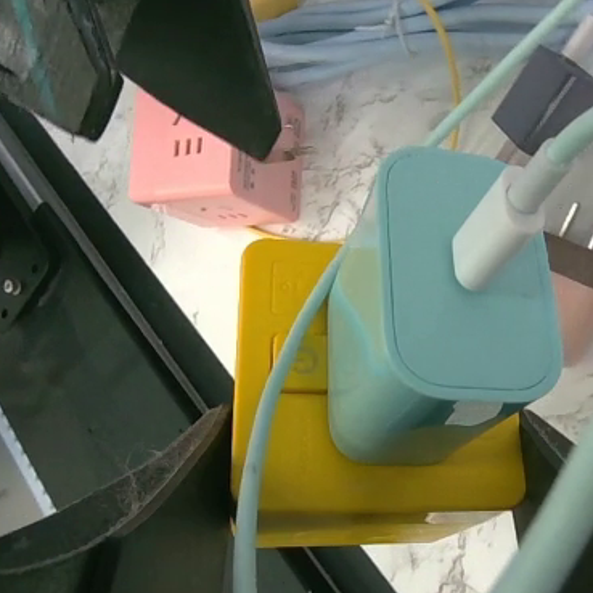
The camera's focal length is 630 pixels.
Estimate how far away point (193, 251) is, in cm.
35.6
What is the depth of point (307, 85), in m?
0.329
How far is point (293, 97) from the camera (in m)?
0.331
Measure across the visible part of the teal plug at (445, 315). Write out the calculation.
Real span ~ 5.2 cm
Endpoints: (445, 151), (445, 457)
Span in the image = 457 - 151 = 306 px
